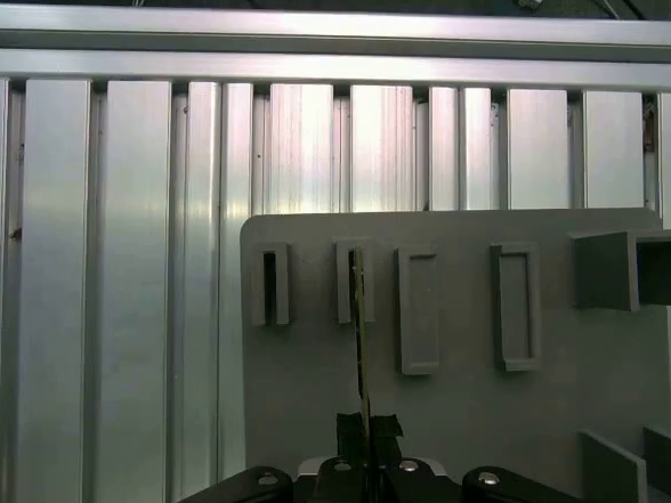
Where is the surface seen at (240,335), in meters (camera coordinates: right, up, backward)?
(-0.046, -0.041, -0.219)

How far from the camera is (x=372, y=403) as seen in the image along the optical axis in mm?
209

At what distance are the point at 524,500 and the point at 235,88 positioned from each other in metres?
0.208

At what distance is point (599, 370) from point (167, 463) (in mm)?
213

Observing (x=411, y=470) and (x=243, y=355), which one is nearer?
(x=411, y=470)

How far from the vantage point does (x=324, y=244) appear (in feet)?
0.700

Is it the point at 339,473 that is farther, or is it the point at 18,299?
the point at 18,299

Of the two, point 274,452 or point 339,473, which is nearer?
point 339,473

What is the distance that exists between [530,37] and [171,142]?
0.616ft

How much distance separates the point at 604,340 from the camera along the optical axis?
0.216m

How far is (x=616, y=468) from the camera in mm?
189

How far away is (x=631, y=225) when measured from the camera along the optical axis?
0.222 m

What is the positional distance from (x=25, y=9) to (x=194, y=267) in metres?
0.151

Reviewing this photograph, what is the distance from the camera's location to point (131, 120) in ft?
0.730

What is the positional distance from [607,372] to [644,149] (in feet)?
0.387

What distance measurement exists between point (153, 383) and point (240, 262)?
7.1 cm

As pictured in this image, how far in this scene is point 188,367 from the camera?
8.54 inches

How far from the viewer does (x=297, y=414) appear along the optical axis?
0.210 m

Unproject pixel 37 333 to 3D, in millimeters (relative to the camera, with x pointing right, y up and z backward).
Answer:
(-143, -39, -214)

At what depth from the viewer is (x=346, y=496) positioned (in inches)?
3.73

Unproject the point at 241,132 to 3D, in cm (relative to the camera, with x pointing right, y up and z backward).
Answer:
(-4.7, 5.9, -22.5)
